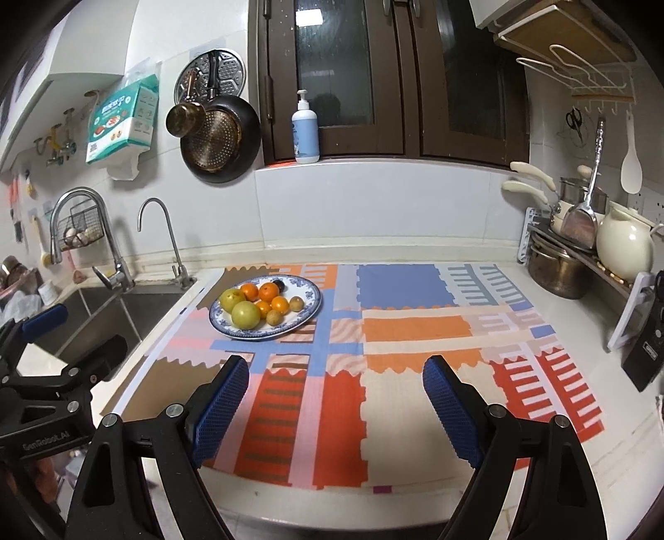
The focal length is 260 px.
Along the viewing direction, how far away is the surface at x=304, y=79? 48.9 cm
Can you estimate how far the surface at x=316, y=293 is from the surface at x=487, y=400? 34.7 cm
Looking at this photo, is the surface at x=194, y=383 or the surface at x=487, y=400 farther from where the picture was taken? the surface at x=194, y=383
